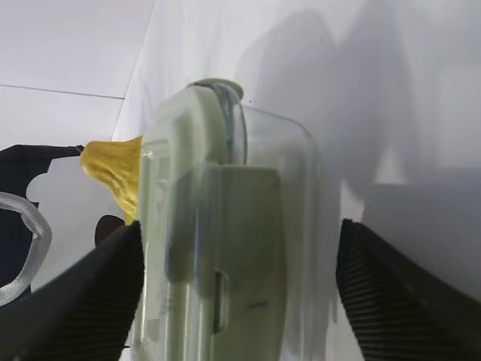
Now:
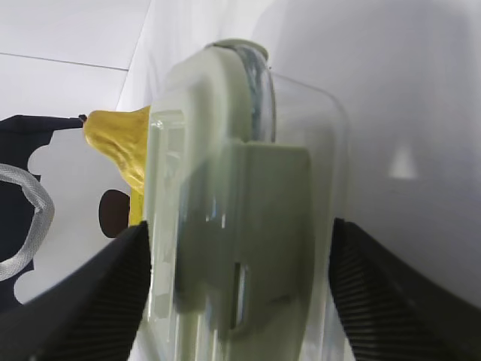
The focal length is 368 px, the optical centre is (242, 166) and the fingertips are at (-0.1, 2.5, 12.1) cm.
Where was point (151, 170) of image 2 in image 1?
[143, 196]
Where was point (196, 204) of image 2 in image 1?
[181, 220]
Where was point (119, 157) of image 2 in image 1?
[114, 184]
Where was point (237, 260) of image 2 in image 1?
[217, 270]
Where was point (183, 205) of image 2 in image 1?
[170, 225]
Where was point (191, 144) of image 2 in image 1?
[175, 170]
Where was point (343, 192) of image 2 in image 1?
[315, 210]
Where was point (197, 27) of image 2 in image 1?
[187, 62]
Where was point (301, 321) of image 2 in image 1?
[278, 326]
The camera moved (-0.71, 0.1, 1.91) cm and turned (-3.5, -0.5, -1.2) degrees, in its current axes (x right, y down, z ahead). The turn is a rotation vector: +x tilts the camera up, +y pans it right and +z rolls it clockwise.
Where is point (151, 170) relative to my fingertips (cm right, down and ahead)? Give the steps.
Same point in image 1: (143, 196)
Lens distortion: small
Corrected for the turn = (143, 196) rotated by (3.5, 0.5, 1.2) degrees = (146, 171)
Shift in x = 146 − 151 = -5 px, too small to triangulate
Depth by eye ≈ 16.1 cm
Right of the camera = (x − centre x) × depth / focal length = (151 − 242) × 16.1 / 368 = -4.0 cm
Down from the camera = (y − centre y) × depth / focal length = (170 − 166) × 16.1 / 368 = 0.2 cm
From the fingertips = (right, down, depth) − fingertips = (-4.0, 0.2, 16.1) − (-0.1, 2.5, 12.1) = (-3.9, -2.3, 4.0) cm
Between the fingers? no
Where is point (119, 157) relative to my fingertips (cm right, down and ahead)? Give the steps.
Same point in image 1: (114, 184)
Lens distortion: small
Corrected for the turn = (114, 184) rotated by (3.5, 0.5, 1.2) degrees = (118, 159)
Shift in y = 159 − 157 = 2 px, too small to triangulate
Depth by eye ≈ 26.7 cm
Right of the camera = (x − centre x) × depth / focal length = (119 − 242) × 26.7 / 368 = -8.9 cm
Down from the camera = (y − centre y) × depth / focal length = (157 − 166) × 26.7 / 368 = -0.7 cm
From the fingertips = (right, down, depth) − fingertips = (-8.9, -0.7, 26.7) − (-0.1, 2.5, 12.1) = (-8.8, -3.2, 14.6) cm
Between the fingers? no
